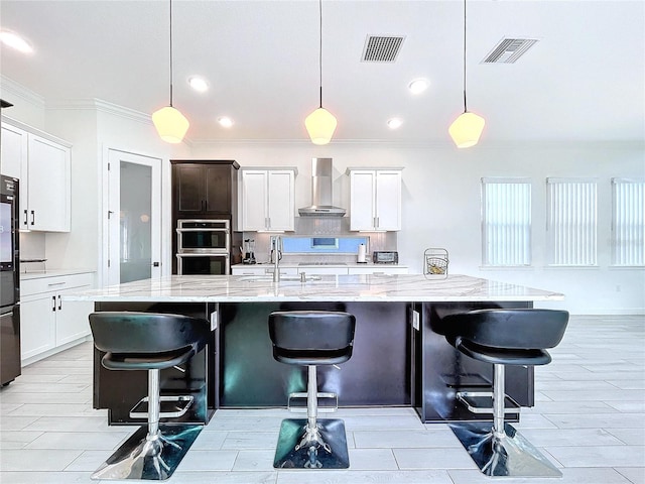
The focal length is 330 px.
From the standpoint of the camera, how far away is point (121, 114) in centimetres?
432

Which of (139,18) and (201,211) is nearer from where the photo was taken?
(139,18)

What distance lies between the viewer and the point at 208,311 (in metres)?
2.20

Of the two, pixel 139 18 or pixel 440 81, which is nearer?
pixel 139 18

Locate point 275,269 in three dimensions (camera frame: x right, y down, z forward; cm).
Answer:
(-36, 21, 257)

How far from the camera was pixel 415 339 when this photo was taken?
232 cm

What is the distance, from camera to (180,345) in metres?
1.70

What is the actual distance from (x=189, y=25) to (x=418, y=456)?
3.44 meters

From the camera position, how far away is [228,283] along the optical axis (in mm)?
2469

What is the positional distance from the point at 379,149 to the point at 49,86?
14.6ft

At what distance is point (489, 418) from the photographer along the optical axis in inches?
89.5

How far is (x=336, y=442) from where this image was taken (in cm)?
200

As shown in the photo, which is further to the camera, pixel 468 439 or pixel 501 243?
pixel 501 243

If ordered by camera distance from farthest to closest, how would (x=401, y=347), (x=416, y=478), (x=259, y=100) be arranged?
(x=259, y=100), (x=401, y=347), (x=416, y=478)

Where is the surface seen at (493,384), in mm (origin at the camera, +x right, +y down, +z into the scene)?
(1055, 881, 2055)

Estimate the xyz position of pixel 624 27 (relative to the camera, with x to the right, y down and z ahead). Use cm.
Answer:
(244, -173, 268)

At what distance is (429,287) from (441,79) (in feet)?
7.95

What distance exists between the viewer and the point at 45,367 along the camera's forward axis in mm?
3238

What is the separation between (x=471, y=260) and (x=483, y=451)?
13.8 ft

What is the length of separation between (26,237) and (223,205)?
2.30m

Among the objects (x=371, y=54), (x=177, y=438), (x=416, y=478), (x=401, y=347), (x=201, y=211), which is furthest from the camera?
(x=201, y=211)

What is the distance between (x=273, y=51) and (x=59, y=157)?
2.90 m

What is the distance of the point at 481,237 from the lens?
5.68m
